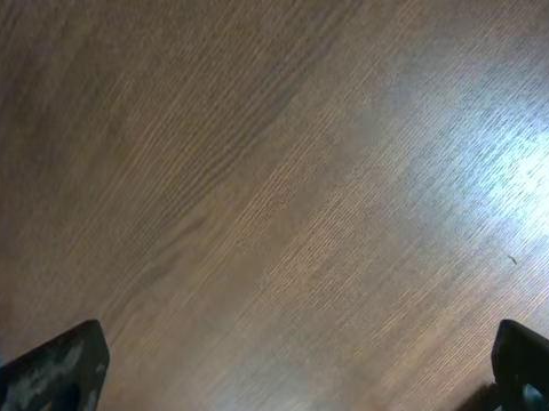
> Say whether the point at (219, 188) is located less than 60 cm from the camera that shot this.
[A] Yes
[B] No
[A] Yes
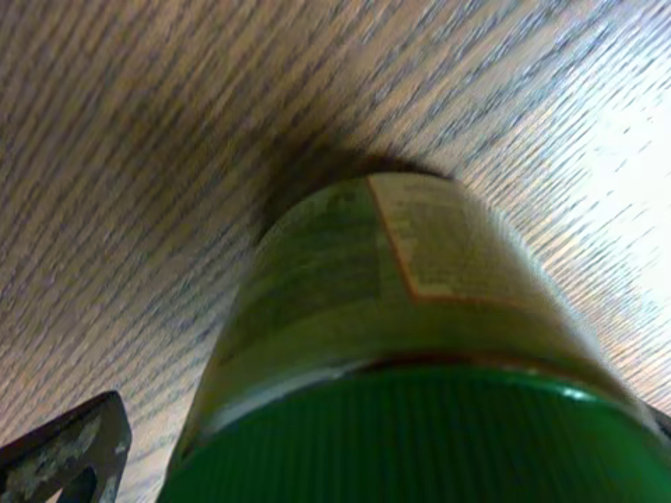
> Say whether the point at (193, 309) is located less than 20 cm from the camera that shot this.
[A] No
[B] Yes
[B] Yes
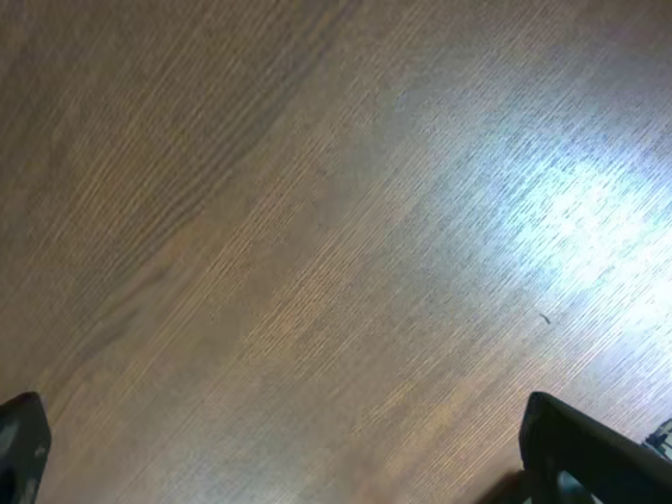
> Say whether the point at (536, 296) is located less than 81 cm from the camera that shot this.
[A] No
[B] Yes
[B] Yes
